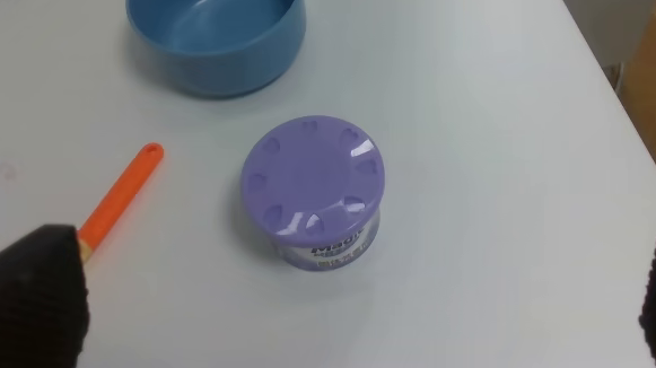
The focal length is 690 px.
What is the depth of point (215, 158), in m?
0.437
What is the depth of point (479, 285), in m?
0.380
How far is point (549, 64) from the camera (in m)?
0.467
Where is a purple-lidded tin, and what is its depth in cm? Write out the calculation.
Location: (316, 189)
Edge pixels: (271, 130), (366, 247)
Span in the image = √((366 − 271)² + (247 − 130)²) = 151 px
Physical span ≈ 8.4 cm
Depth = focal length × physical span / span in the image = 690 × 8.4 / 151 = 38.4 cm
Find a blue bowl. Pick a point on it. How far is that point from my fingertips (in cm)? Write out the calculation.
Where the fingertips would meet: at (368, 275), depth ≈ 12.0 cm
Blue bowl: at (217, 7), depth ≈ 49.7 cm
Forward = object depth − fingertip depth = 49.7 − 12.0 = 37.7 cm
Right of the fingertips ≈ -10.2 cm
Down from the fingertips ≈ -10.0 cm
Distance = √(forward² + right² + down²) = √(37.7² + (-10.2)² + (-10.0)²) = 40.3 cm
